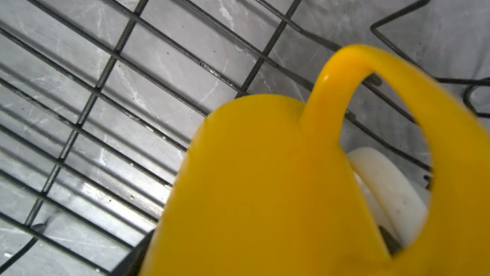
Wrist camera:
Along where the gripper points, the separation between its tips and the dish rack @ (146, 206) is 66 mm.
From the fingertips, the distance to the yellow mug comes to 42 mm.
